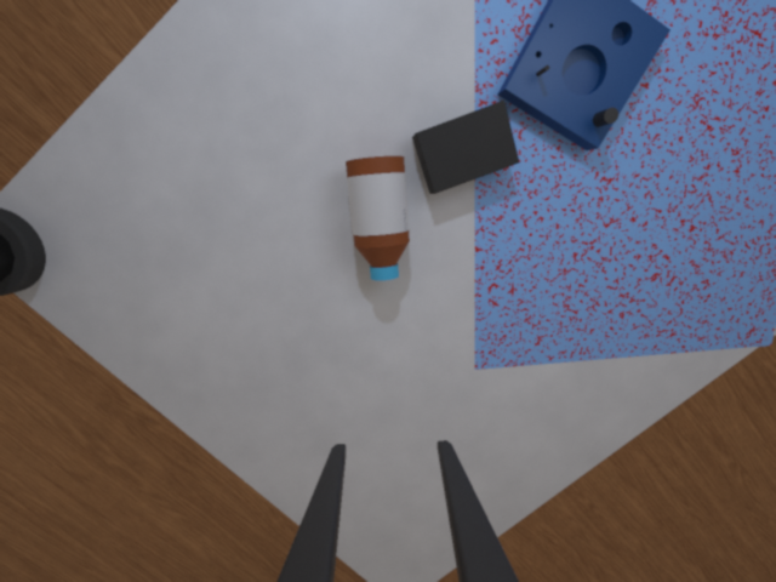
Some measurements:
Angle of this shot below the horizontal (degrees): 75 degrees
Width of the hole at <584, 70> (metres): 0.045 m
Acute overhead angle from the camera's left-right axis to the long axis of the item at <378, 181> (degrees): 85 degrees
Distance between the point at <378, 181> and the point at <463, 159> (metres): 0.092 m
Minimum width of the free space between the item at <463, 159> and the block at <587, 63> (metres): 0.011 m
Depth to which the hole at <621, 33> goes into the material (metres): 0.012 m
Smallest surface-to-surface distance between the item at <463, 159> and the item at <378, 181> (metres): 0.018 m
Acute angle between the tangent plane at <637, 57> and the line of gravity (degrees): 90 degrees
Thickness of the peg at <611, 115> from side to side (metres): 0.014 m
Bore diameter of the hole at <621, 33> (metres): 0.020 m
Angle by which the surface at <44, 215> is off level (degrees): 0 degrees
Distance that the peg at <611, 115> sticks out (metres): 0.019 m
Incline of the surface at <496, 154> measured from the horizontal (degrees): 0 degrees
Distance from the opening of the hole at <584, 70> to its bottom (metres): 0.012 m
